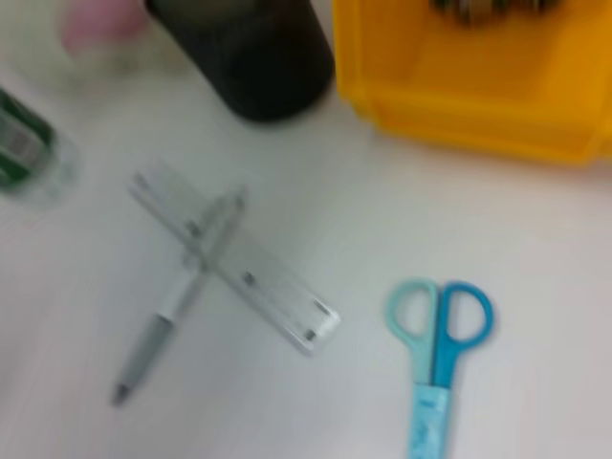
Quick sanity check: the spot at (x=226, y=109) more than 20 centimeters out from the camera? Yes
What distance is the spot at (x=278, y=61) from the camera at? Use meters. 0.325 meters
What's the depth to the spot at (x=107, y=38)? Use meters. 0.409 meters
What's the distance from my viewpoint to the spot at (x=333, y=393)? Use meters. 0.298 meters
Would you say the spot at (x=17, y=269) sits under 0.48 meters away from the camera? Yes
